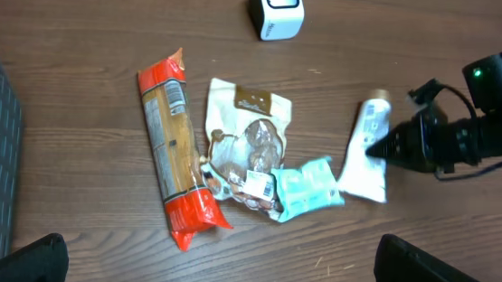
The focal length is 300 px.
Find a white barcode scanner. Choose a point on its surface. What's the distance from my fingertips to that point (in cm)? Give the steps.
Where the fingertips would meet: pixel (213, 250), depth ≈ 9.5 cm
White barcode scanner: pixel (276, 4), depth ≈ 56.2 cm
Ahead = object depth - fingertip depth = 56.2 - 9.5 = 46.7 cm
Right of the fingertips ≈ 11.6 cm
Down from the fingertips ≈ -30.6 cm
Total distance = √(ahead² + right² + down²) = √(46.7² + 11.6² + (-30.6)²) = 57.0 cm
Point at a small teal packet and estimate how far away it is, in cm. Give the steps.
Location: (307, 186)
Edge pixels: (298, 169), (310, 211)
Size in pixels = √((310 - 298)² + (211 - 169)²) = 44 px
Physical size ≈ 6.7 cm
Distance from the camera = focal length × physical size / size in pixels = 300 × 6.7 / 44 = 45.7 cm
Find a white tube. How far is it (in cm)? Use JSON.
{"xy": [363, 176], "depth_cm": 48.7}
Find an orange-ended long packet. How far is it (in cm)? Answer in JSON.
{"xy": [192, 207], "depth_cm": 38.9}
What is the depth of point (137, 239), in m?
0.408
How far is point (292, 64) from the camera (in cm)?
59.7
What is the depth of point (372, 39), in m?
0.677
